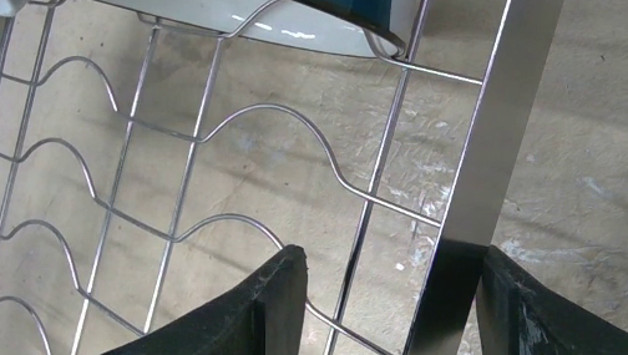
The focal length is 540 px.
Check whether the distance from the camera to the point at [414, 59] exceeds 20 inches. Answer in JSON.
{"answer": false}
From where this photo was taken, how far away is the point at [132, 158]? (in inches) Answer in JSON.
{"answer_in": 12.2}
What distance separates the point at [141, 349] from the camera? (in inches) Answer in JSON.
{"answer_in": 3.3}
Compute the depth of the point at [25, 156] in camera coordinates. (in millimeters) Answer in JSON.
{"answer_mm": 383}
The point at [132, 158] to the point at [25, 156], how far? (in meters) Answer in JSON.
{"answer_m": 0.115}
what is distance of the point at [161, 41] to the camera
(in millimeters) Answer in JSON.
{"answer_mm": 306}
